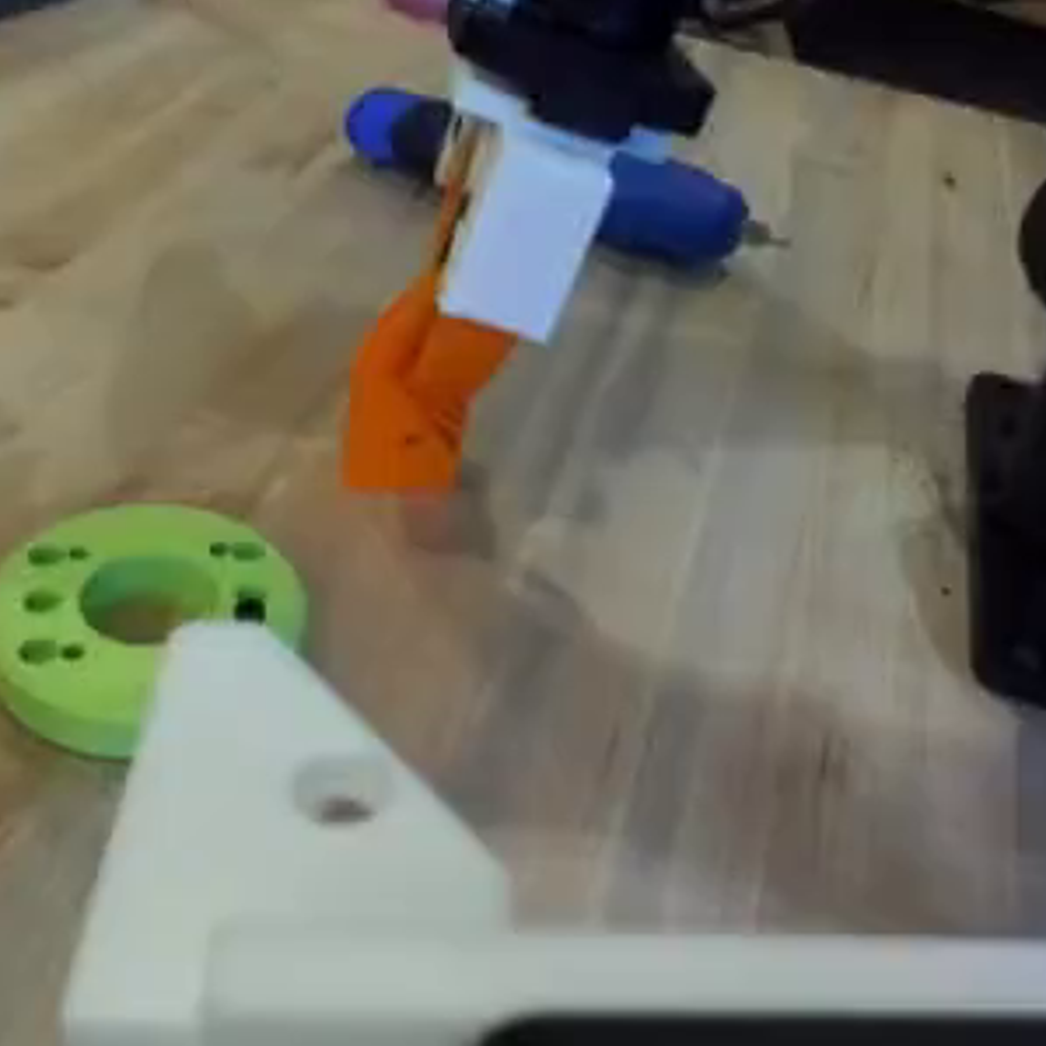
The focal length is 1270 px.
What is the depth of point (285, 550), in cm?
41.6
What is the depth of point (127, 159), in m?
0.617
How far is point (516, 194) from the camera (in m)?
0.349
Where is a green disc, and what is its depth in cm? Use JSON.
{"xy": [134, 571], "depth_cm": 37.9}
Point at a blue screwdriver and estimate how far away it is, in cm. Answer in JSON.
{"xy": [676, 222], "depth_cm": 60.1}
